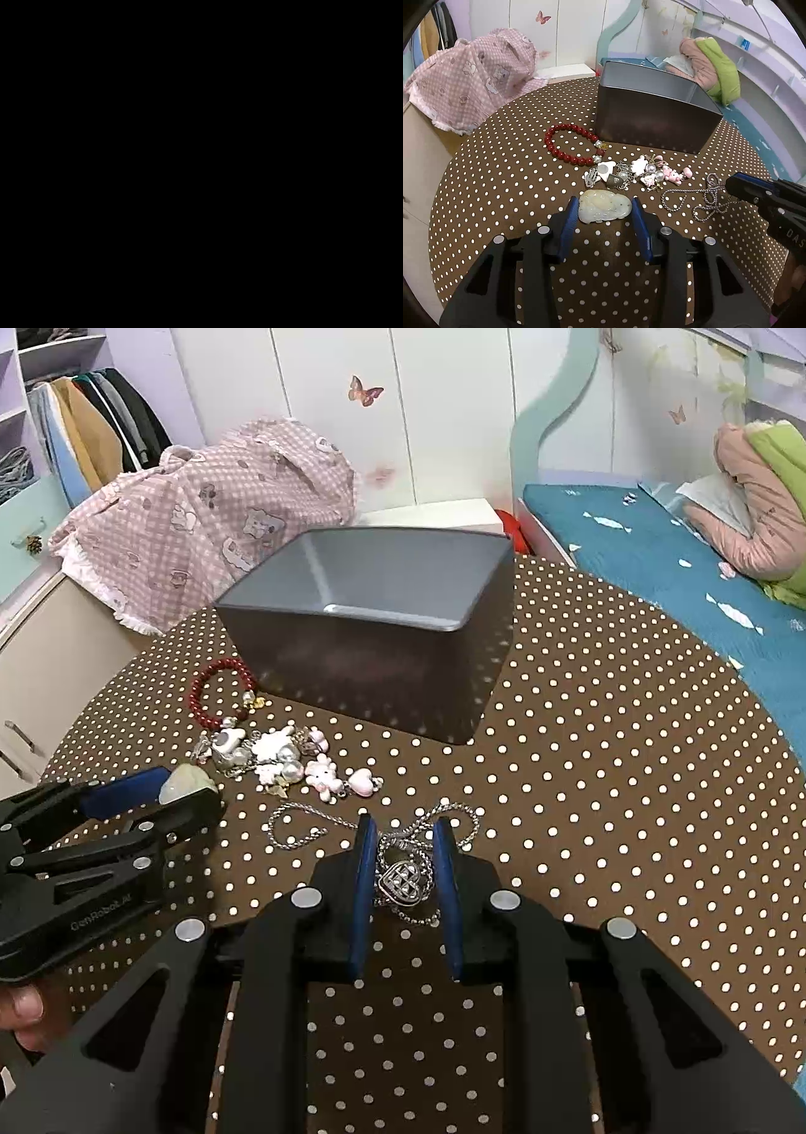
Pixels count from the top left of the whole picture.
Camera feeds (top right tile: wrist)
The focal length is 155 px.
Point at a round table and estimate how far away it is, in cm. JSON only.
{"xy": [491, 189], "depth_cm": 12.2}
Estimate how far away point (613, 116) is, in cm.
14.9
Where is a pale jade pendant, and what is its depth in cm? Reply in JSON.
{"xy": [604, 208], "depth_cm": 12.2}
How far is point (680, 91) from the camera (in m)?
0.202
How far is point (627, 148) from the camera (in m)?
0.174
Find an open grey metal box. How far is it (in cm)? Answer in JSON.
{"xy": [654, 111], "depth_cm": 14.0}
